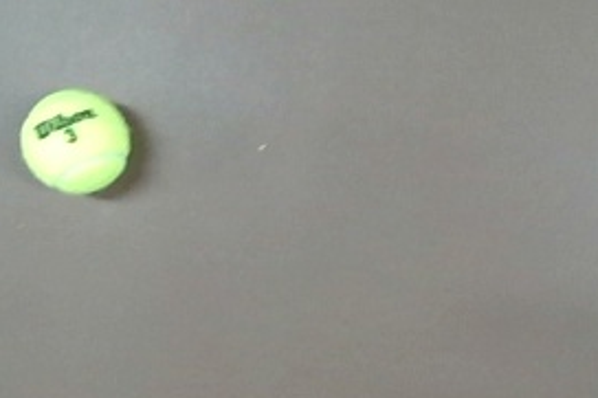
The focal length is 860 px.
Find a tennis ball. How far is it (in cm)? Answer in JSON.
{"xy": [73, 135], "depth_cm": 54.3}
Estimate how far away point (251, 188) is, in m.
0.606
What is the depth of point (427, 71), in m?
0.595
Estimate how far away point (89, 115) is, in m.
0.549
